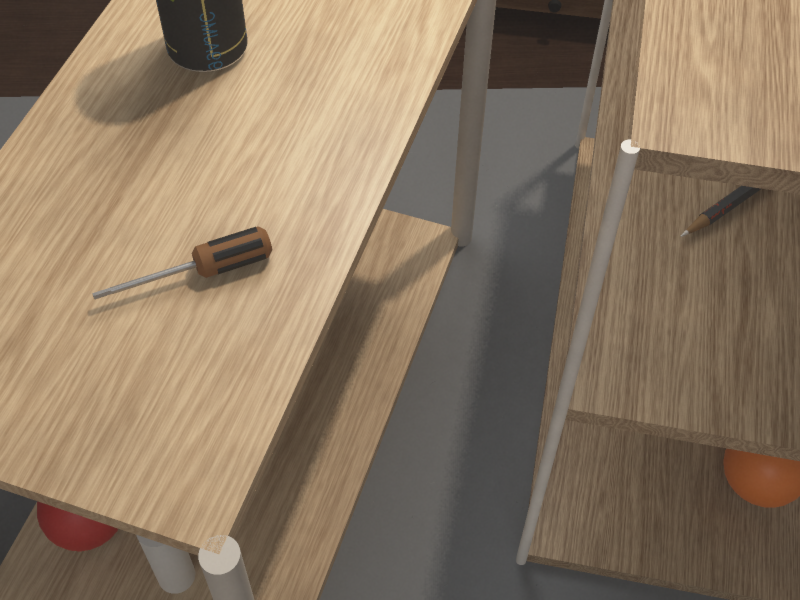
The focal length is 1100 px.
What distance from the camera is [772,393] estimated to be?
2.143ft

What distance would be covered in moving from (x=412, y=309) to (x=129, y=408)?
0.42 m

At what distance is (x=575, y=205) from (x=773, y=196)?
298 millimetres

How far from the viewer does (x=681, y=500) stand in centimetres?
85.6

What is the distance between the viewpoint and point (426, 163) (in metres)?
1.07

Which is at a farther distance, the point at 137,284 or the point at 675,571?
the point at 675,571

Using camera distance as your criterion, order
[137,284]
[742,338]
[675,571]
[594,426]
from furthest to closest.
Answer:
[594,426]
[675,571]
[742,338]
[137,284]

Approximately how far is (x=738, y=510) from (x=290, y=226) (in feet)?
1.44

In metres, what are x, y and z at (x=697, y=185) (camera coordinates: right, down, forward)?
(0.202, -0.078, 0.746)

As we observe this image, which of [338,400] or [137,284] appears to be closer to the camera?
[137,284]

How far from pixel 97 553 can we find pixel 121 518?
31.9cm

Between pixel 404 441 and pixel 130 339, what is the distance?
351 millimetres

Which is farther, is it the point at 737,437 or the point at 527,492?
the point at 527,492

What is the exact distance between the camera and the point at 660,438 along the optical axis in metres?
0.89

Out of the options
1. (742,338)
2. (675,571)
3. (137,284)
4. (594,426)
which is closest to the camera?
(137,284)

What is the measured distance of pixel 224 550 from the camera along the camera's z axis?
1.726 feet

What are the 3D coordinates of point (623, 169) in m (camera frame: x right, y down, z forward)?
(0.095, -0.056, 0.469)

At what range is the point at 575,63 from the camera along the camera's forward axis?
2382mm

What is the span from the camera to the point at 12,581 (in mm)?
815

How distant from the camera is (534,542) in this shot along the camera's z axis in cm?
83.5

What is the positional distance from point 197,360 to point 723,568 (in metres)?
0.46

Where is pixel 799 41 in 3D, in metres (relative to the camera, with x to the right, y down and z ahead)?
(0.182, -0.118, 0.501)

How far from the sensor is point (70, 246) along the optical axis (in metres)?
0.63
